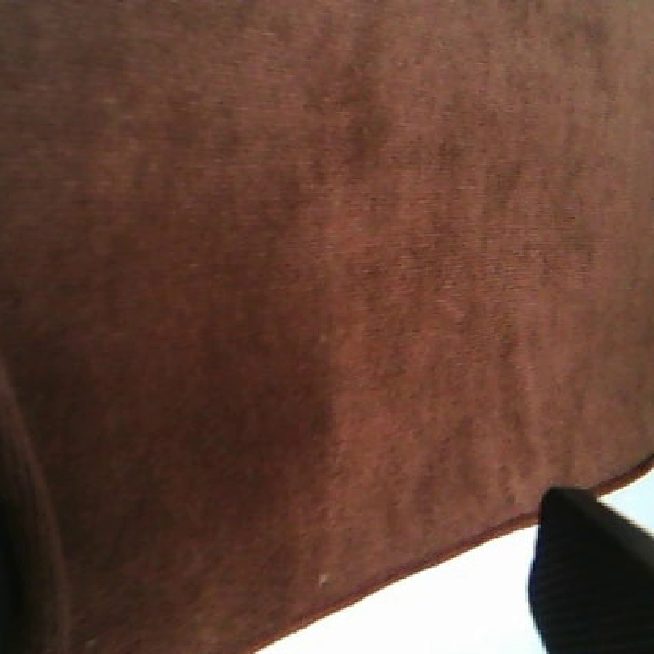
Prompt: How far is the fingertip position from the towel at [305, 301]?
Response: about 5.8 centimetres

